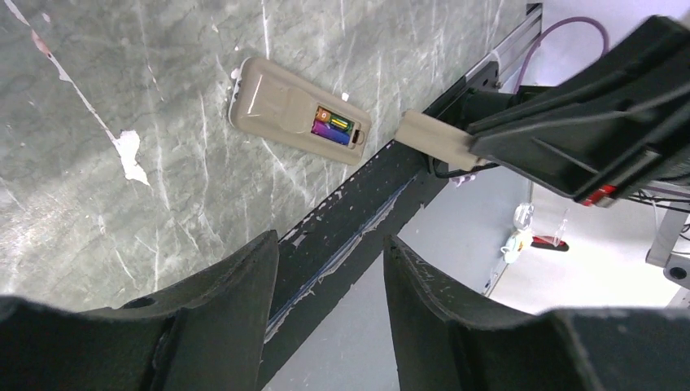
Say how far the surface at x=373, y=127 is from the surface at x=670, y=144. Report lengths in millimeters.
~221 millimeters
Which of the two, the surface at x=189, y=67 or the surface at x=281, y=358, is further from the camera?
the surface at x=281, y=358
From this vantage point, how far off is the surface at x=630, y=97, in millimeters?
~187 millimeters
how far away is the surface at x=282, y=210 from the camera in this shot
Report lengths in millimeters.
~291 millimeters
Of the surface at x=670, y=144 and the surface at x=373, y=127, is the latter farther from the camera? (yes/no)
yes
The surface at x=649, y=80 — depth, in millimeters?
~184 millimeters
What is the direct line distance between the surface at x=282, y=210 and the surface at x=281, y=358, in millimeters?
~147 millimeters
